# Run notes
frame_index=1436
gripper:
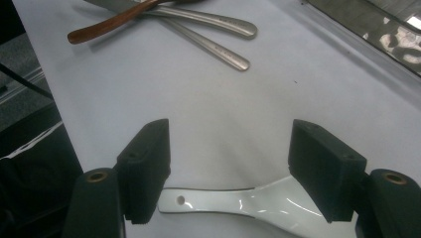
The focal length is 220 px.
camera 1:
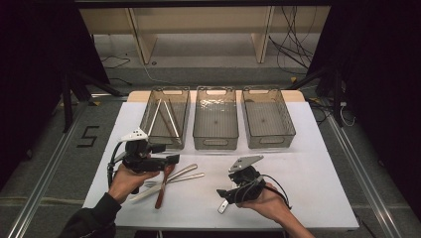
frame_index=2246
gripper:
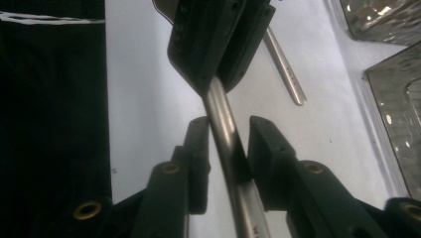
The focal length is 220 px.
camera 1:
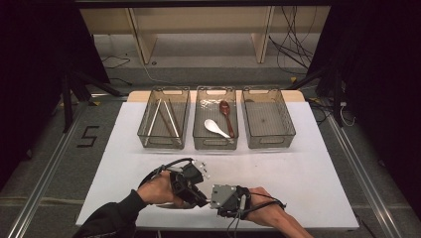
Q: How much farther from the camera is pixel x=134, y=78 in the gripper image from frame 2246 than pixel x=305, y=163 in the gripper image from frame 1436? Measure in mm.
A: 75 mm
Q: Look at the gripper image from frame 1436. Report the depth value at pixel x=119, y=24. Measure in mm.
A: 225 mm
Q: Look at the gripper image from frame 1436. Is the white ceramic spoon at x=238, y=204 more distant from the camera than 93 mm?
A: Yes
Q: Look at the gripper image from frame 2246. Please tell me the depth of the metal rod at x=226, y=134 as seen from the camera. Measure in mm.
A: 94 mm
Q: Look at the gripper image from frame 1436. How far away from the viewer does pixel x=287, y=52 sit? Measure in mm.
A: 198 mm
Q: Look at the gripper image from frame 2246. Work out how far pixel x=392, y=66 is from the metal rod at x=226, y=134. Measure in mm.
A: 219 mm
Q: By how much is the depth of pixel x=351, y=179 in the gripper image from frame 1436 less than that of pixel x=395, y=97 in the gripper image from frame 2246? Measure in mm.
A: 144 mm
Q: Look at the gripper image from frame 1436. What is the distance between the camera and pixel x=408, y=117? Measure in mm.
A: 160 mm
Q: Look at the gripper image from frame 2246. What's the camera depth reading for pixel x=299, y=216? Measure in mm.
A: 63 mm
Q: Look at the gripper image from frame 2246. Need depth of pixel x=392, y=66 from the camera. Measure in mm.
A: 213 mm
